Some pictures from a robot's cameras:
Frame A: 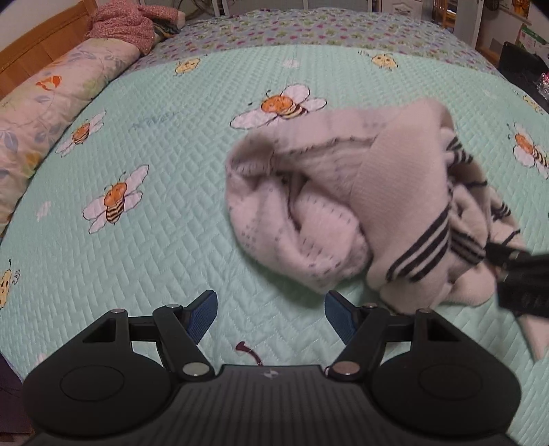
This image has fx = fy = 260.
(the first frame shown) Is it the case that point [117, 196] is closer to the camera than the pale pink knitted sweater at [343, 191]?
no

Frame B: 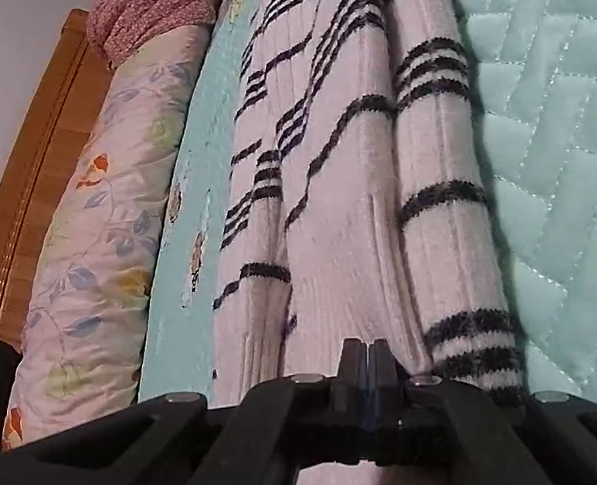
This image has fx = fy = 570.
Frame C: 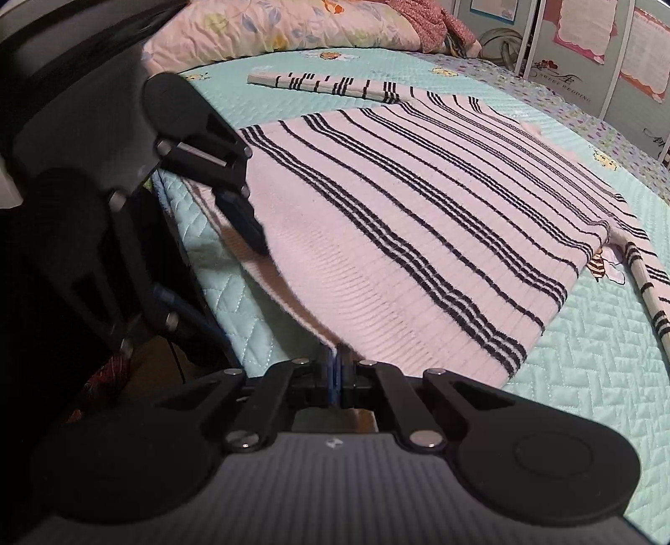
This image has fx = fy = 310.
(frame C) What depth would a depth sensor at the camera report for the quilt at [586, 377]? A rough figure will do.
16 centimeters

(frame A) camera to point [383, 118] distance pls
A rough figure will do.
21 centimeters

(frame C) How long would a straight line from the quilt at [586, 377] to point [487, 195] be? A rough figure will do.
20 centimeters

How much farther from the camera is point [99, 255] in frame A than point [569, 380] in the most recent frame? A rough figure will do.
15 centimeters

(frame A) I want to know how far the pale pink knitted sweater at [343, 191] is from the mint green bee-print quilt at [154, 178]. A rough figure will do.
30 centimeters

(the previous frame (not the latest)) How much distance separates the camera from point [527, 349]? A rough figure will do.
12 centimeters

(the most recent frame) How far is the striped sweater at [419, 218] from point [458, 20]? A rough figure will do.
161 centimeters

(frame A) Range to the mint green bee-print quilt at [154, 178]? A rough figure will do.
38 centimeters

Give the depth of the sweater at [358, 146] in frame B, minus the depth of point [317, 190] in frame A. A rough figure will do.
-8 centimeters

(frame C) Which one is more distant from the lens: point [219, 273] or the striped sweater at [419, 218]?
the striped sweater at [419, 218]

